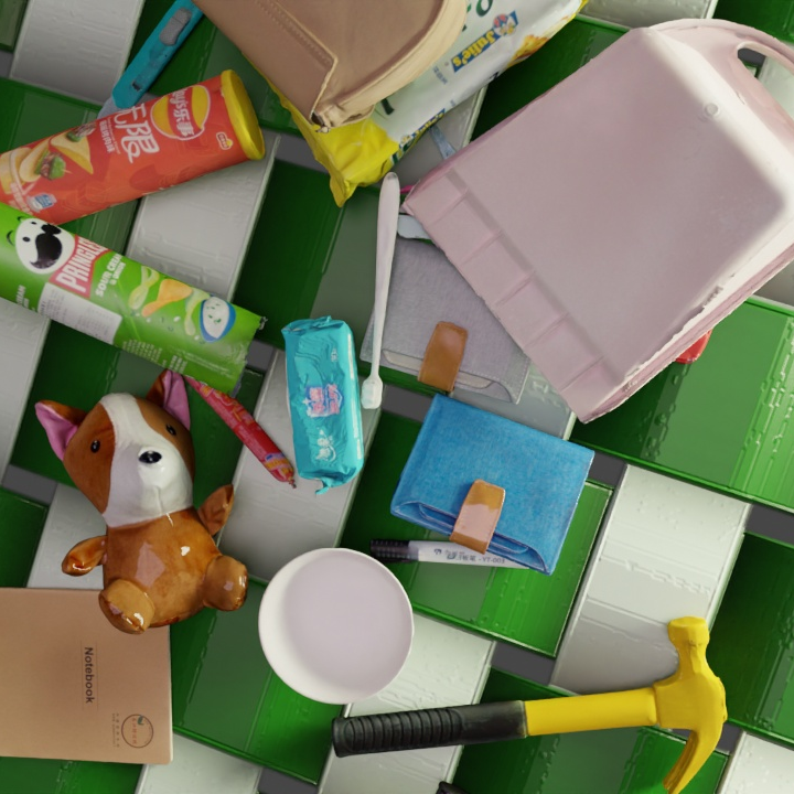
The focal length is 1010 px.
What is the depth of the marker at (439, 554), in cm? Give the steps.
Edge pixels: (374, 557), (523, 565)
Physical size across the line of sight: about 11.7 cm
Size in pixels = sqrt((523 - 374)^2 + (565 - 557)^2) = 149 px
Distance = focal length * physical size / size in pixels = 1010 * 11.7 / 149 = 79.3 cm
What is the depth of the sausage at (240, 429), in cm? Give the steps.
Edge pixels: (196, 380), (294, 486)
Physical size across the line of sight: about 11.8 cm
Size in pixels = sqrt((294 - 196)^2 + (486 - 380)^2) = 144 px
Distance = focal length * physical size / size in pixels = 1010 * 11.8 / 144 = 82.8 cm
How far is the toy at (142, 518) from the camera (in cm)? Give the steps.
Edge pixels: (112, 392), (169, 625)
Physical size across the line of sight: about 18.6 cm
Size in pixels = sqrt((169 - 112)^2 + (625 - 392)^2) = 240 px
Distance = focal length * physical size / size in pixels = 1010 * 18.6 / 240 = 78.3 cm
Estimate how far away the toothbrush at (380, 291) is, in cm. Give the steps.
Edge pixels: (392, 173), (369, 409)
Physical size across the line of sight: about 18.0 cm
Size in pixels = sqrt((392 - 369)^2 + (409 - 173)^2) = 237 px
Distance = focal length * physical size / size in pixels = 1010 * 18.0 / 237 = 76.7 cm
